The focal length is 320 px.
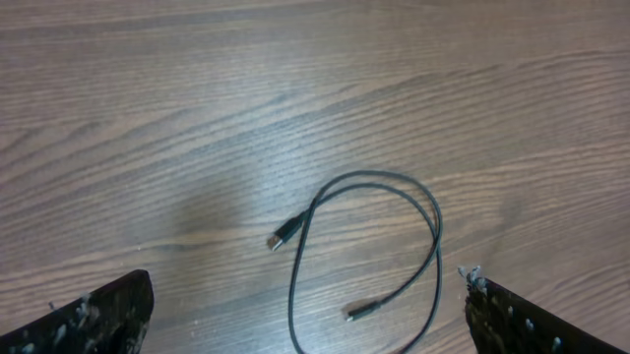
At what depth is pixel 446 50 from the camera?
378 millimetres

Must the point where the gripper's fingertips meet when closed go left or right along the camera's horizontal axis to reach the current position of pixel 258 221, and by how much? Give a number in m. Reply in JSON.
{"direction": "left", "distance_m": 0.057}

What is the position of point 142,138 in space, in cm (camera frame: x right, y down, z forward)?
(-16.4, -3.7, 30.0)

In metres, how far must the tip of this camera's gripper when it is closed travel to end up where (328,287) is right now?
0.25

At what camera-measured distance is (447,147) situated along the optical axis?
0.37 meters

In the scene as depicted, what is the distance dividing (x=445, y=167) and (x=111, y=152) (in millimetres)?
347

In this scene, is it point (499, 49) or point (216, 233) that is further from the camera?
point (499, 49)

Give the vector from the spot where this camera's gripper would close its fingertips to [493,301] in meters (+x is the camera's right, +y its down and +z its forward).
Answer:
(0.047, -0.001, -0.012)

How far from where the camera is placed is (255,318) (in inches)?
12.40

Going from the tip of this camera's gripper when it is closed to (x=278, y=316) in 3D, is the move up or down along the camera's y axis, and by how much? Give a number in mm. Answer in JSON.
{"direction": "down", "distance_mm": 105}

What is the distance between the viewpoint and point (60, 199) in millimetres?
282

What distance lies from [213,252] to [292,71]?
20.0cm

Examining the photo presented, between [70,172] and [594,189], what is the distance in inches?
23.75

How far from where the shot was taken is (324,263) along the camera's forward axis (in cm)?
33.3

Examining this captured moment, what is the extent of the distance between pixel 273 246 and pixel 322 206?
0.213 feet

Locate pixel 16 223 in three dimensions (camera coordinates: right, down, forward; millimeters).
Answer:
(-260, 40, 274)

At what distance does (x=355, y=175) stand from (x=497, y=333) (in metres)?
0.27

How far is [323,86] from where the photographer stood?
0.34 m

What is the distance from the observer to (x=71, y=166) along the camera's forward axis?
28.6 centimetres

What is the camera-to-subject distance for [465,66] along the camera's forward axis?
1.257ft

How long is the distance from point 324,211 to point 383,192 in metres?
0.07

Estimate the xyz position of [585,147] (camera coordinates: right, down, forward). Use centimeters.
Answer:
(35.5, -4.0, 41.8)

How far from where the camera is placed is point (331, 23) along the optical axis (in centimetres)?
34.8

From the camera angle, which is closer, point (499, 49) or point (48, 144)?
point (48, 144)

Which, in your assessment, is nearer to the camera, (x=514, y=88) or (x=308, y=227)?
(x=308, y=227)
